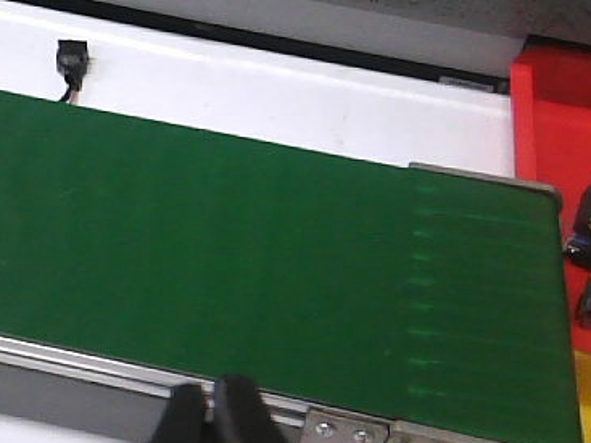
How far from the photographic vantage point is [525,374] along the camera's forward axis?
34.7 centimetres

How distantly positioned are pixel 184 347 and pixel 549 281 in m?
0.174

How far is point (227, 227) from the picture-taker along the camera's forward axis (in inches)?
14.91

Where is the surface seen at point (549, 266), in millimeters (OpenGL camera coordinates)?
(119, -21, -392)

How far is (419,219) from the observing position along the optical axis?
39.9 cm

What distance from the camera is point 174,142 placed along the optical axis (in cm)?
41.1

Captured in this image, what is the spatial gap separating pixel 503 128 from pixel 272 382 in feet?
1.020

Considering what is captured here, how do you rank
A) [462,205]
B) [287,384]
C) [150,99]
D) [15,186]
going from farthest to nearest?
[150,99] > [462,205] > [15,186] > [287,384]

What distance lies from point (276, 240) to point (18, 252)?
120 mm

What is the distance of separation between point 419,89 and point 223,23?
151 millimetres

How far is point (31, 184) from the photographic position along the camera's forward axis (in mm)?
379

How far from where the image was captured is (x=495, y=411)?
1.092ft

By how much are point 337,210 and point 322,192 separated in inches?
0.52

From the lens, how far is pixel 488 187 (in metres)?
0.420

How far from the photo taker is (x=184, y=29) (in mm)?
592

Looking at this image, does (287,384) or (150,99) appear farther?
(150,99)

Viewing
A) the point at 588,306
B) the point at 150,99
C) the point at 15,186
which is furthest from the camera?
the point at 150,99

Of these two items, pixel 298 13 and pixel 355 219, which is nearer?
pixel 355 219

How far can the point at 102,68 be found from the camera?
551 mm

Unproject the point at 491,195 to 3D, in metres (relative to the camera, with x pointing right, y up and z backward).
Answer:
(0.099, 0.013, -0.417)

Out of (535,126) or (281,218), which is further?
(535,126)

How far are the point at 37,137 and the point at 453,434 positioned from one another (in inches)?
9.66

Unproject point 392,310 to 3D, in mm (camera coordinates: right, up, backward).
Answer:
(43, -40, -360)
